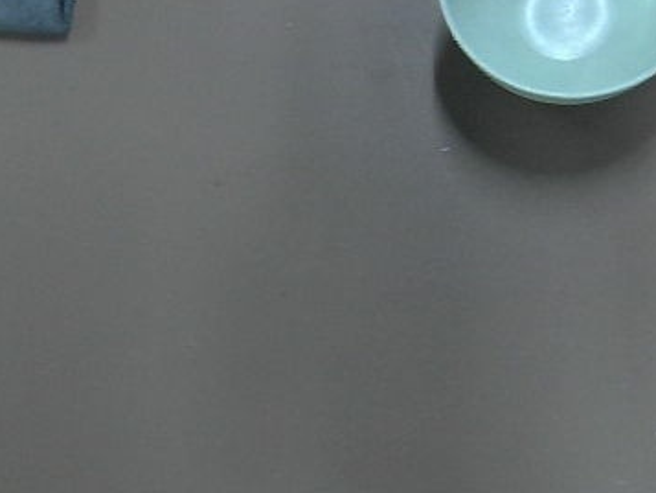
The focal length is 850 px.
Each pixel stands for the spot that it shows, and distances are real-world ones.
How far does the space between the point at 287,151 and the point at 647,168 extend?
199 millimetres

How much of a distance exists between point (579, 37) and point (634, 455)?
22.4 cm

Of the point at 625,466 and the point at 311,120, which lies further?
the point at 311,120

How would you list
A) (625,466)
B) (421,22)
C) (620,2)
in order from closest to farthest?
(625,466) → (620,2) → (421,22)

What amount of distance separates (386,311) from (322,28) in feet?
0.552

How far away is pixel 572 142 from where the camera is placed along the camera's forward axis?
46.0cm

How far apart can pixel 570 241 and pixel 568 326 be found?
0.046m

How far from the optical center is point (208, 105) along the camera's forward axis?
1.669 feet

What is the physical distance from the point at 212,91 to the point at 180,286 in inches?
4.55

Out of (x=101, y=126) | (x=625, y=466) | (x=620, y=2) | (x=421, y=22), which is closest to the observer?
(x=625, y=466)

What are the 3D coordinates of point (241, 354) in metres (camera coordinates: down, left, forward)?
(0.061, 0.049, 0.481)

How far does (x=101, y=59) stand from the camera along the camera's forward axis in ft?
1.733

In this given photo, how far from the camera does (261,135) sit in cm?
49.9

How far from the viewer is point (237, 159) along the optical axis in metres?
0.500

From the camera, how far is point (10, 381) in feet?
1.671

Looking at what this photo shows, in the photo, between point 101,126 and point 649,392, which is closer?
point 649,392

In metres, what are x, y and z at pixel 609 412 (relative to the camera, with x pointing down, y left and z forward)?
(0.087, -0.148, 0.434)

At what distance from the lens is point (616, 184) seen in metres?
0.452

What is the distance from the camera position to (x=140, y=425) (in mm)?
488

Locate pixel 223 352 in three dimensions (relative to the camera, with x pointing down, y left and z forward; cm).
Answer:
(6.0, 5.9, 48.4)

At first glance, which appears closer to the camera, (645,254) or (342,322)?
(645,254)

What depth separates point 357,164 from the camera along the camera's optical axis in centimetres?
48.4

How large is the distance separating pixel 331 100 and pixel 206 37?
8.6 cm
